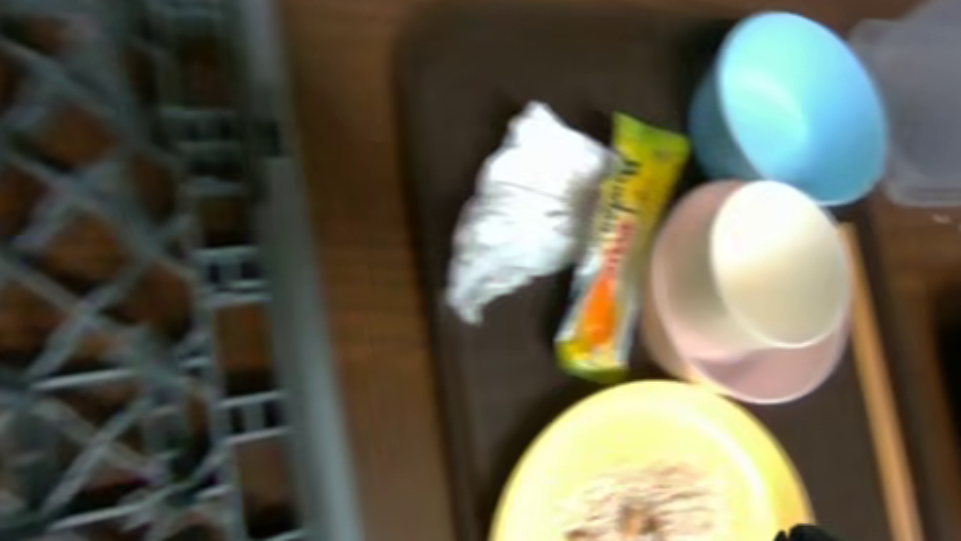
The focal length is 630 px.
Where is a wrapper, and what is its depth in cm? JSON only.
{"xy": [617, 240], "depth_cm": 33.0}
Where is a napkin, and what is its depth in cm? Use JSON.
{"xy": [520, 209], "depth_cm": 32.4}
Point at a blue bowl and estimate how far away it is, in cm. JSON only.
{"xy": [788, 106], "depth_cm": 40.5}
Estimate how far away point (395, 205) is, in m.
0.321
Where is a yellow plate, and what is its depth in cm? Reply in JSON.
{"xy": [648, 532], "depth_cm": 33.1}
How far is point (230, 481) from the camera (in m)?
0.268
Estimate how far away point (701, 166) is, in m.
0.381
